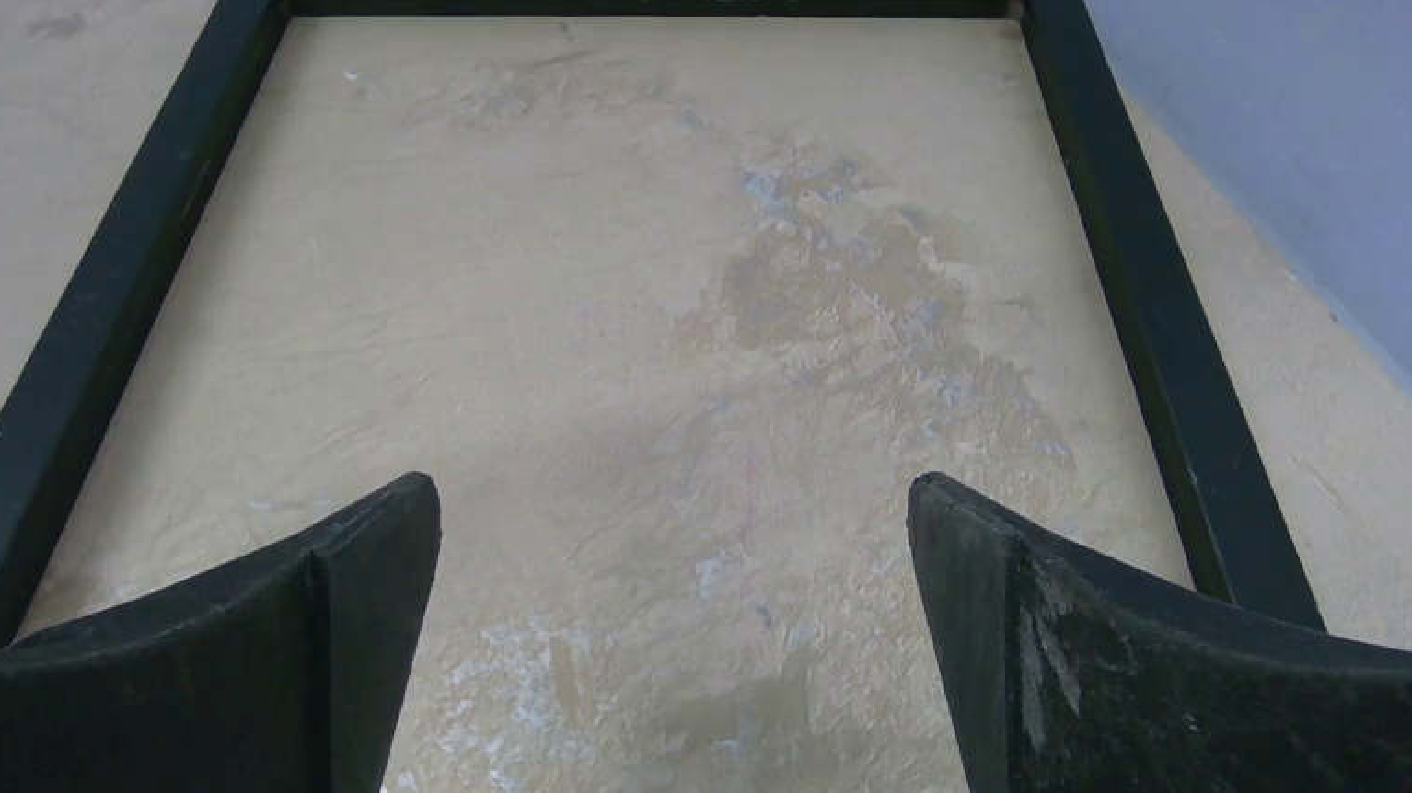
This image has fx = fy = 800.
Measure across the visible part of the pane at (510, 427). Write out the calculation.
Real size ≈ 30.1 cm
Edges: (113, 427), (1140, 427)
Size in pixels = 1140 − 113 = 1027 px
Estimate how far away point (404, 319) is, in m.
0.25
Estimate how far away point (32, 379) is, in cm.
22.3
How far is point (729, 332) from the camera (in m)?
0.25
